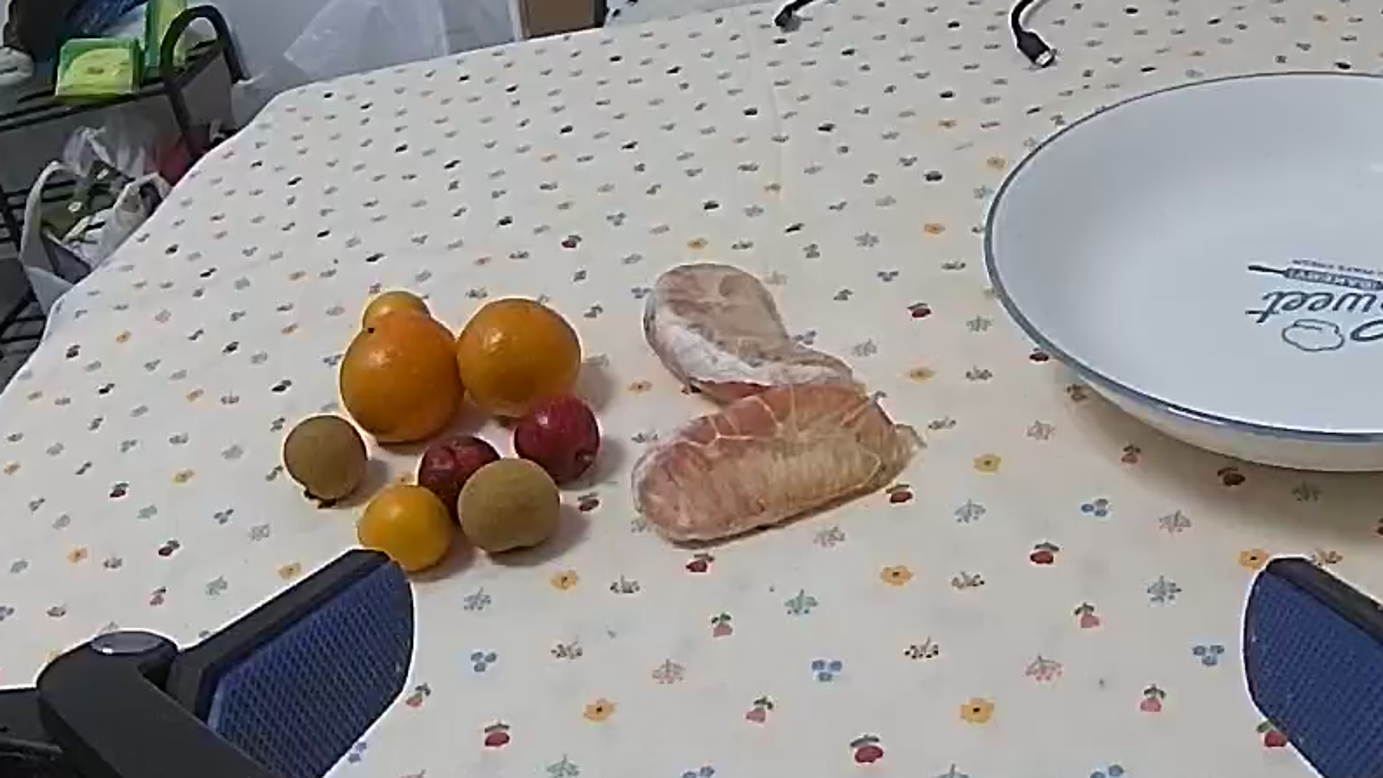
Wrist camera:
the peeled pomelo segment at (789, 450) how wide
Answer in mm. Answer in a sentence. A grasp on the peeled pomelo segment at (789, 450) requires a jaw opening of about 36 mm.
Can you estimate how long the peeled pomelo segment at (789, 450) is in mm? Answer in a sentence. Physically, the peeled pomelo segment at (789, 450) is about 71 mm in length.
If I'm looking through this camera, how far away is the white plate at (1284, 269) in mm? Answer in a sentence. The camera sees the white plate at (1284, 269) at a depth of 397 mm.
